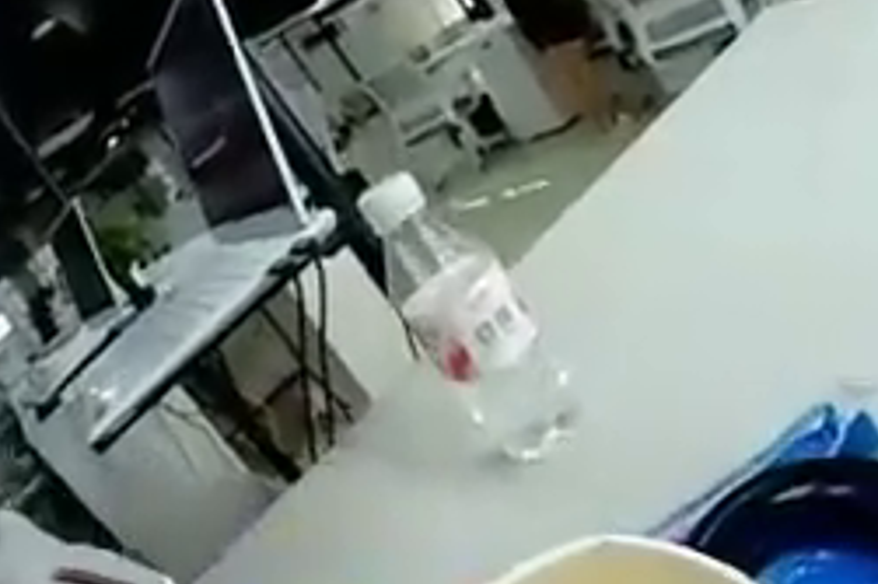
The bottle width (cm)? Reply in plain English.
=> My estimate is 6.0 centimetres.
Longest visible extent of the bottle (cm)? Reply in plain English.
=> 17.6 centimetres or so.
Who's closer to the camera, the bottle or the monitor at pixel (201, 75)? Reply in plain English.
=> I'd say the bottle.
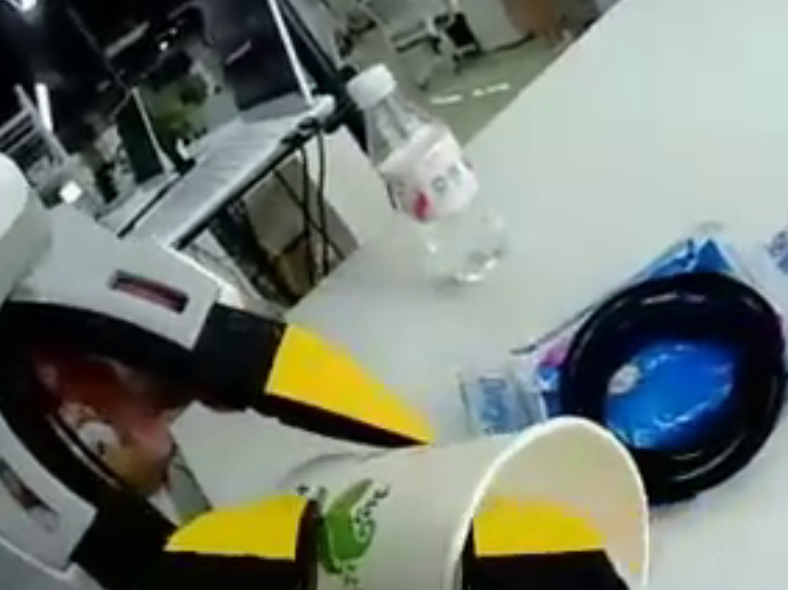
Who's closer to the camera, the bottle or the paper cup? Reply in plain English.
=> I'd say the paper cup.
